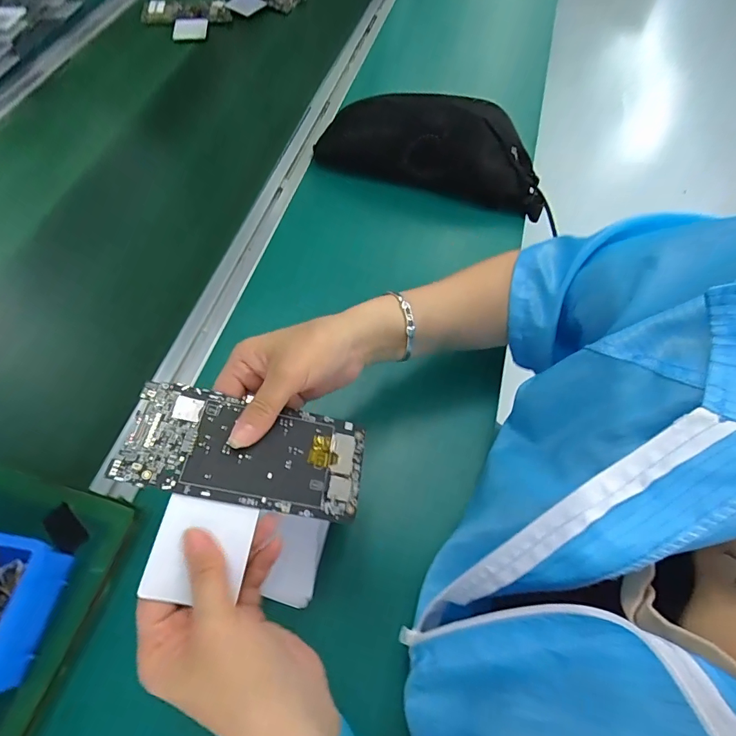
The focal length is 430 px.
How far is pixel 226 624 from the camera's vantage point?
0.218m

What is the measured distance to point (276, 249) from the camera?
0.680m

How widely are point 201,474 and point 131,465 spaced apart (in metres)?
0.041

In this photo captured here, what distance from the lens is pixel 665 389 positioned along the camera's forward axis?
23.4cm

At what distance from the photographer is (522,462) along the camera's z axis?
331mm

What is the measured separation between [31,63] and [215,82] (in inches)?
11.39

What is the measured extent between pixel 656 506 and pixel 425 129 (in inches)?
19.26

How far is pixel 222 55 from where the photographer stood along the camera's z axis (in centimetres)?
80.7

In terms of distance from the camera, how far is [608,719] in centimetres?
19.5

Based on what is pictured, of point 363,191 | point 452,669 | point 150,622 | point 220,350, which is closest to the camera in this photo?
point 150,622

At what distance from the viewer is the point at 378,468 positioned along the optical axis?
18.53 inches

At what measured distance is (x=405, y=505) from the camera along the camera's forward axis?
467 mm

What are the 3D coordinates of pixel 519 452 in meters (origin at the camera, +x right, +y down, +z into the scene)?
(0.121, 0.067, 0.341)

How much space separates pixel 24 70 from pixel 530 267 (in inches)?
33.33

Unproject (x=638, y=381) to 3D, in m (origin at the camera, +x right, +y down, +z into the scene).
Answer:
(0.159, 0.008, 0.251)

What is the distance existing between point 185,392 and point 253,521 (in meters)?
0.101

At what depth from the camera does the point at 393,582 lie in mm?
437

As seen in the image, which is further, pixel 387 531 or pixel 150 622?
pixel 387 531

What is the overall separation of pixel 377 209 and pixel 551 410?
40.9 centimetres

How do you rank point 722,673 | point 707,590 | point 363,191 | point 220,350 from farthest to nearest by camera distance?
1. point 220,350
2. point 363,191
3. point 707,590
4. point 722,673

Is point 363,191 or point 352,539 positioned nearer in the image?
point 352,539

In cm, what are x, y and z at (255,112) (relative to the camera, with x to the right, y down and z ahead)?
(-23.2, -52.7, 88.3)
